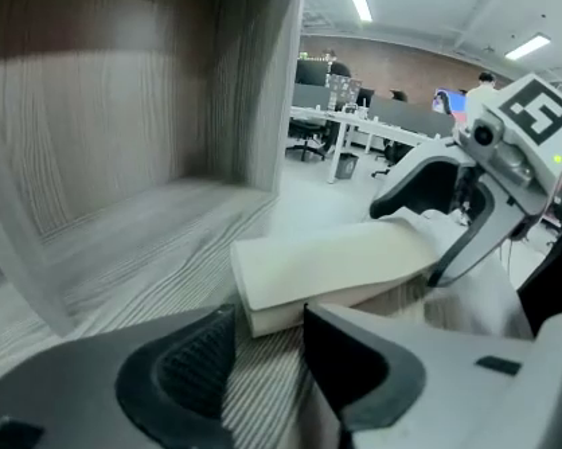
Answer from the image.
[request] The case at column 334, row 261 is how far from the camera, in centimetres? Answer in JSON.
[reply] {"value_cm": 13.8}
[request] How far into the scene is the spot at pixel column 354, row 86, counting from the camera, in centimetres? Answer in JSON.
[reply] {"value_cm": 196.4}
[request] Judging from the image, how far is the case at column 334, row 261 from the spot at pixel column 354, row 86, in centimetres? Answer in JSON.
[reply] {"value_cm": 257.9}
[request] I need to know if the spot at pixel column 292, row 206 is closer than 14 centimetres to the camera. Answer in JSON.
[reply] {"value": false}
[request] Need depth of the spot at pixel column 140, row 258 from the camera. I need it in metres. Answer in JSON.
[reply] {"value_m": 0.143}
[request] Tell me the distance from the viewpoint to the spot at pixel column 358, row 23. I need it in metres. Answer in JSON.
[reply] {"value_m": 3.172}
